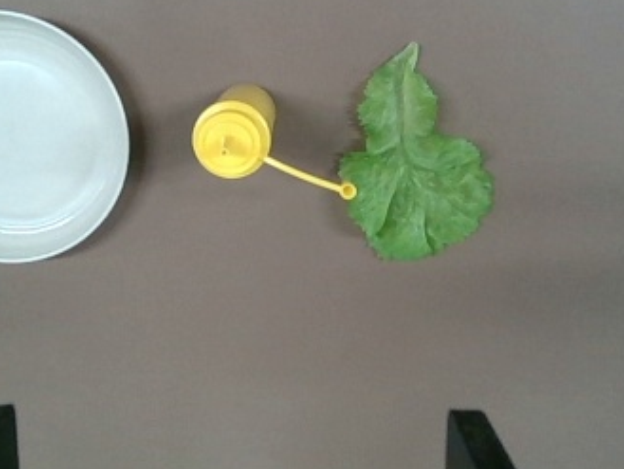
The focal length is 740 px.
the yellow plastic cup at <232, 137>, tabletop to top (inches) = 6
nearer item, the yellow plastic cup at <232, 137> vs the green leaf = yellow plastic cup
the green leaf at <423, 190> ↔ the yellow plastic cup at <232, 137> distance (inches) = 8
